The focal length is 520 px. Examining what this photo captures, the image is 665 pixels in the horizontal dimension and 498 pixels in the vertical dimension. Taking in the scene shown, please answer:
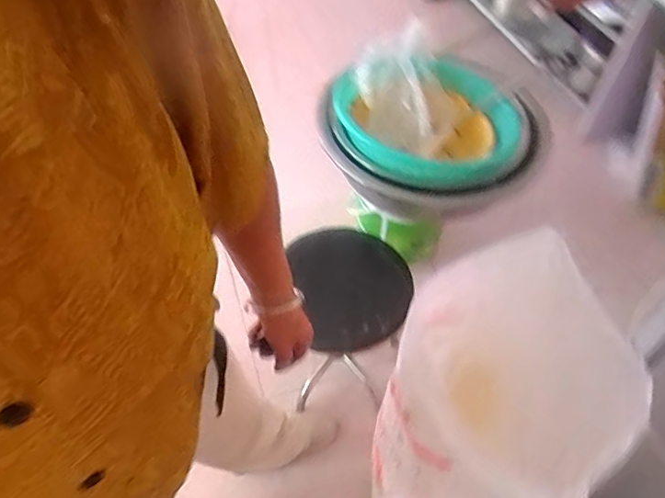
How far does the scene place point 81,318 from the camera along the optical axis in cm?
23.6

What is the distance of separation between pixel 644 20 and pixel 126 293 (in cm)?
178.8

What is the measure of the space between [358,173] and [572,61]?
1377 mm

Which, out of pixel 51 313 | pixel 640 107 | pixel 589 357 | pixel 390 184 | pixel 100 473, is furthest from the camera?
pixel 640 107

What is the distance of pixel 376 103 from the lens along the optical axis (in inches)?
49.10

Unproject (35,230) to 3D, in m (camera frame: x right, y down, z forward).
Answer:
(-0.117, -0.007, 0.208)

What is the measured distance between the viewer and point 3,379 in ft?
0.70

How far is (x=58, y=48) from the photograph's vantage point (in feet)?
0.69

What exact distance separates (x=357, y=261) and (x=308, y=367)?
34.1cm

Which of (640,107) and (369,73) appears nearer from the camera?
(369,73)

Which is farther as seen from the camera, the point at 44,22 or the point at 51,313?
the point at 51,313

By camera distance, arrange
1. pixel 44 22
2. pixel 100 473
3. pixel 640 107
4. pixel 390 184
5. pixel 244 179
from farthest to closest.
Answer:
pixel 640 107, pixel 390 184, pixel 244 179, pixel 100 473, pixel 44 22

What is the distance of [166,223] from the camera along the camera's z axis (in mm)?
274

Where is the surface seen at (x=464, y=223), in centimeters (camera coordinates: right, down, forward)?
(34.5, -6.6, 132.8)

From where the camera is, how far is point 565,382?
726mm

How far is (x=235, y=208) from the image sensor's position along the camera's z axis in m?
0.44

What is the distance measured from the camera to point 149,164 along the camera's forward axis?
0.858 ft

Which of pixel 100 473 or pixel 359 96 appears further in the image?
pixel 359 96

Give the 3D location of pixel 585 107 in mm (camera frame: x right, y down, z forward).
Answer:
(987, -554, 1976)

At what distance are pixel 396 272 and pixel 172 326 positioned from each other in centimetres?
87.0

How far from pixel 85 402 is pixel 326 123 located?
103.8 centimetres

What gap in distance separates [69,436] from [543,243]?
624 millimetres

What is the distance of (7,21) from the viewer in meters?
0.19
